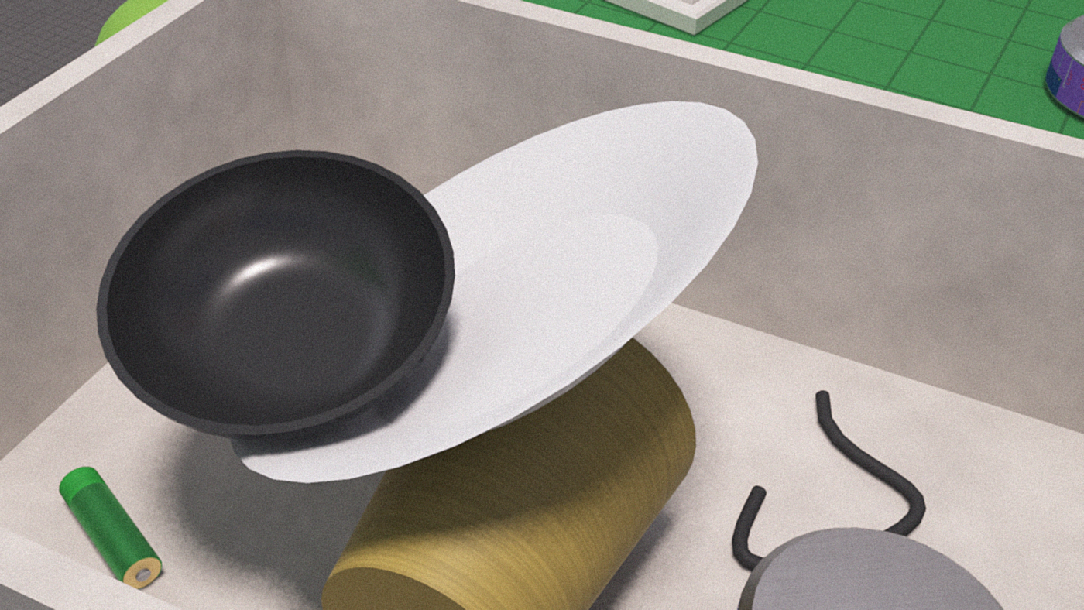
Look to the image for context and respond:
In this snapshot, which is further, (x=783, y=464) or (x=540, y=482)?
(x=783, y=464)

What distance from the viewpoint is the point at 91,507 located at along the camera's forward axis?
40.4 cm

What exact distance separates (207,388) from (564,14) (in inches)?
8.03

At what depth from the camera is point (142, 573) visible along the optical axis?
15.38 inches

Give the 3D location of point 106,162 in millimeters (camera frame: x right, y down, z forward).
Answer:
(-160, -52, 440)

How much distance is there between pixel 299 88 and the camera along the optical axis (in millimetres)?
536

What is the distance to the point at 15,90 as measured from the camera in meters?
2.122

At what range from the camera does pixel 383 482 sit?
350mm

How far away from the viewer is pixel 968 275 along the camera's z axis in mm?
446

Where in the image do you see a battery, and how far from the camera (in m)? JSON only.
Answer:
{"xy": [110, 527], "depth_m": 0.398}

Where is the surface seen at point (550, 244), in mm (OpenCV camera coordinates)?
(3, -20, 396)

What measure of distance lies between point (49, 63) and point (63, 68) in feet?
6.406

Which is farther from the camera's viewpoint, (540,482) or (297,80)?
(297,80)

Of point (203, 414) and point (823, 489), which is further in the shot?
point (823, 489)

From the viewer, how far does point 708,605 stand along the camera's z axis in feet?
1.311

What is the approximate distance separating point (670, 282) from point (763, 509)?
149 mm

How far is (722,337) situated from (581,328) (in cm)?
17.5

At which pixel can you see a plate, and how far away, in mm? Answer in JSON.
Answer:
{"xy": [546, 277], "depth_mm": 377}

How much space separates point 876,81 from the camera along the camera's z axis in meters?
0.673
